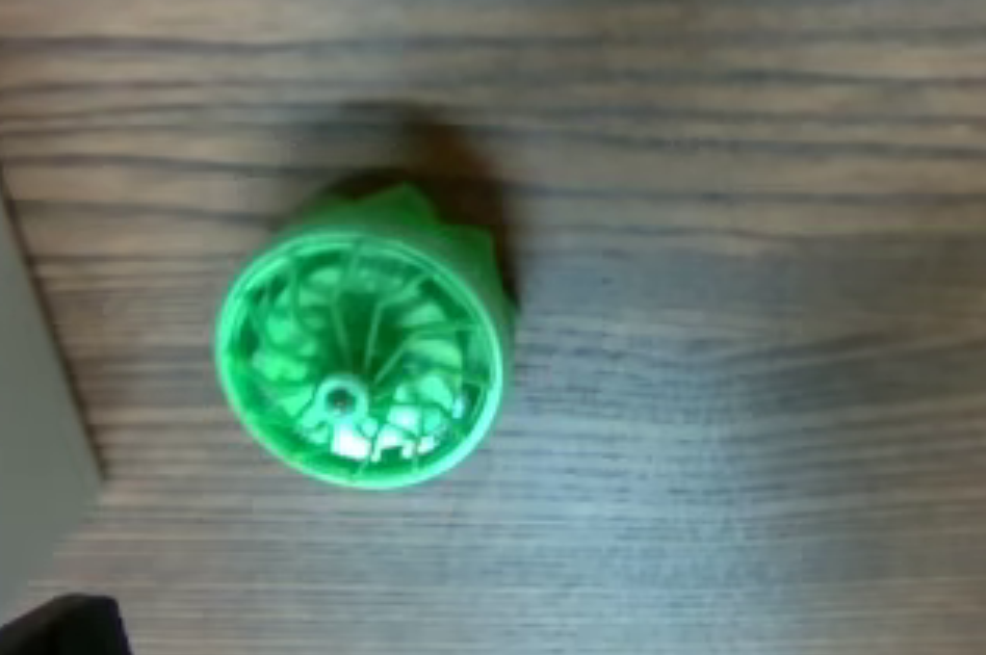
Estimate the small green toy's real width, not how big it looks in the image. Use a full sentence.
The small green toy measures 1.9 inches across.
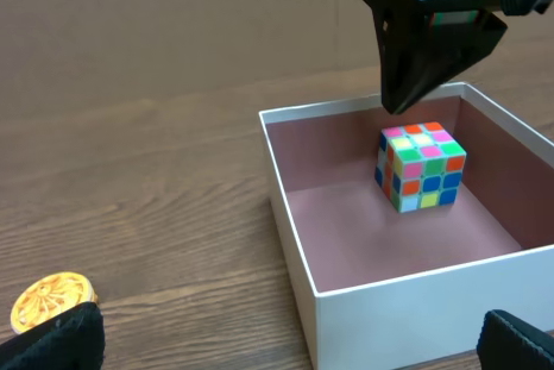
Estimate the many-coloured puzzle cube's real width, not how big it looks in the image. Use a full sentence.
The many-coloured puzzle cube measures 3.1 inches across.
